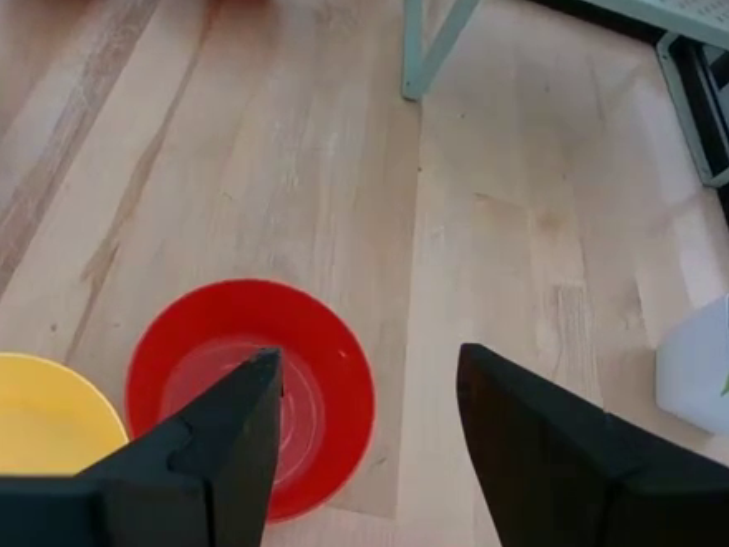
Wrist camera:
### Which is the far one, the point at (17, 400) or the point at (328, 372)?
The point at (328, 372)

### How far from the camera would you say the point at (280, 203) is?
Approx. 14.3 in

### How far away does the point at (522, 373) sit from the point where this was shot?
Approx. 3.6 in

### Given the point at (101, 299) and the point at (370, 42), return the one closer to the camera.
The point at (101, 299)

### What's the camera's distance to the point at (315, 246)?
Approx. 14.0 in

